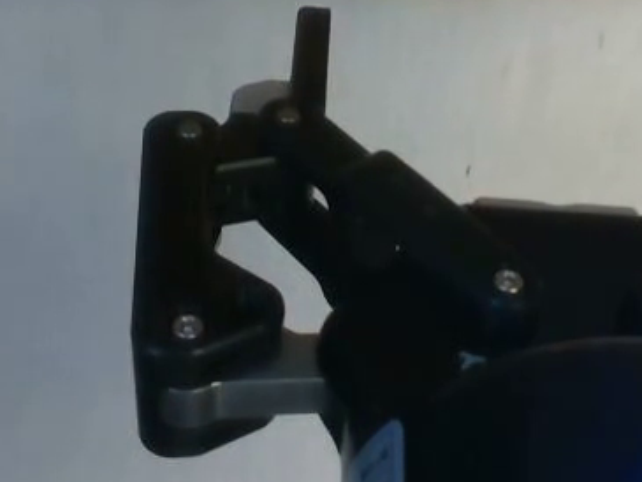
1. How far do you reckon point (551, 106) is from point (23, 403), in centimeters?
~25.6 centimetres.
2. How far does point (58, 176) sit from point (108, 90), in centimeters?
~4.2 centimetres.
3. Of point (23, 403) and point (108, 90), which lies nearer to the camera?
Point (108, 90).
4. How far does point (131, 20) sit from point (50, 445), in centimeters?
~19.7 centimetres.
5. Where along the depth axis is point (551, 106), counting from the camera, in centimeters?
~40.9 centimetres.
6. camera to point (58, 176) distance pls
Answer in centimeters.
~42.3 centimetres.
